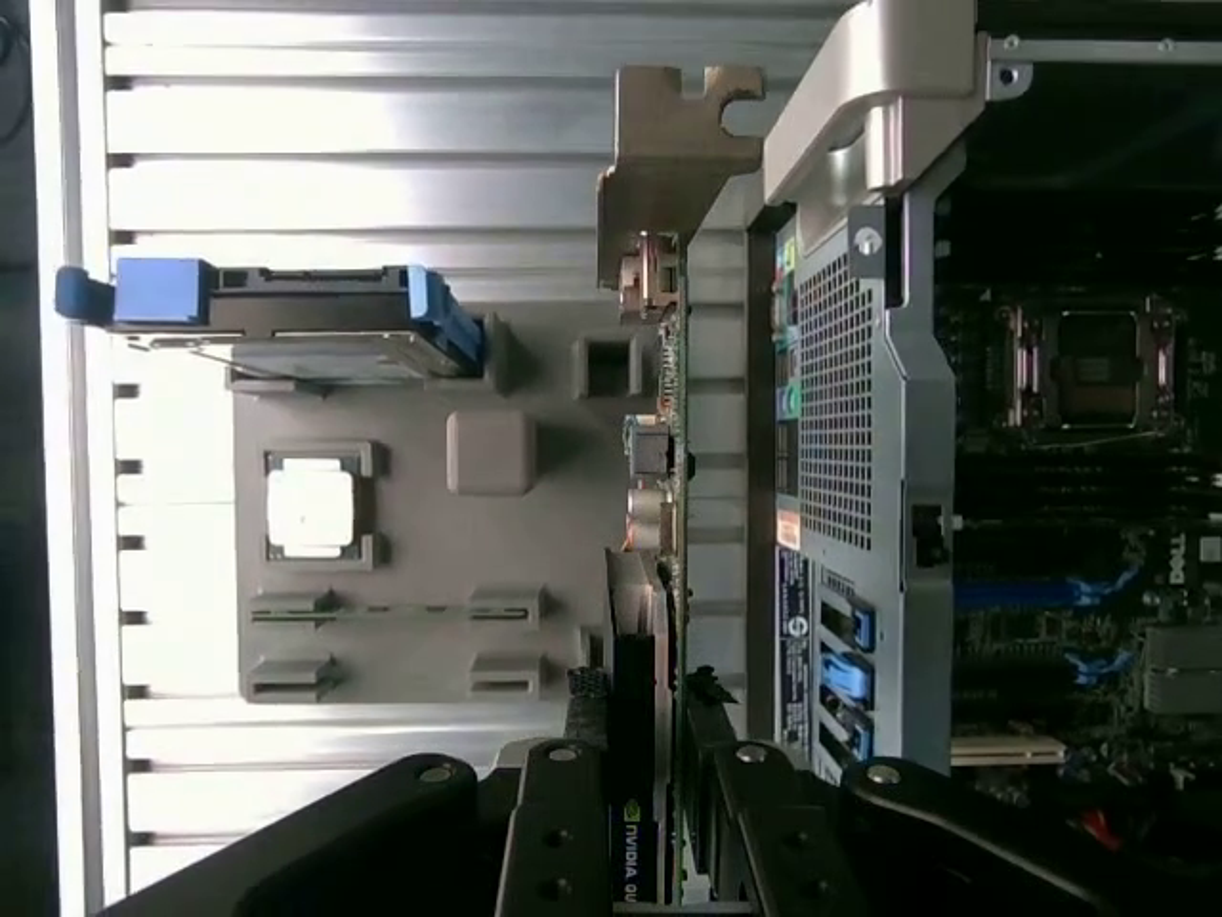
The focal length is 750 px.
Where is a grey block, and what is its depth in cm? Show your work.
Pixel: (489, 444)
Edge pixels: (447, 452), (535, 452)
Span in the image = 535 - 447 = 88 px
True span ~ 3.0 cm
Depth = focal length * true span / span in the image = 750 * 3.0 / 88 = 25.6 cm
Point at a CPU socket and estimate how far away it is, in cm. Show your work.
Pixel: (1089, 362)
Edge pixels: (1004, 370), (1172, 361)
Span in the image = sqrt((1172 - 1004)**2 + (370 - 361)**2) = 168 px
True span ~ 8.7 cm
Depth = focal length * true span / span in the image = 750 * 8.7 / 168 = 38.8 cm
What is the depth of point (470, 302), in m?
0.394
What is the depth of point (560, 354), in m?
0.393
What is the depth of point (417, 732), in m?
0.400
